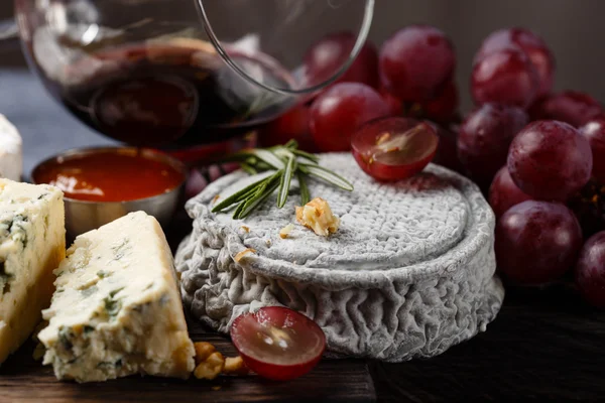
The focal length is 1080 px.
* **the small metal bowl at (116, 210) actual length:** 1.8 inches
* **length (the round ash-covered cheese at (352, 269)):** 3.4 inches
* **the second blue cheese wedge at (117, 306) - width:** 1.7 inches
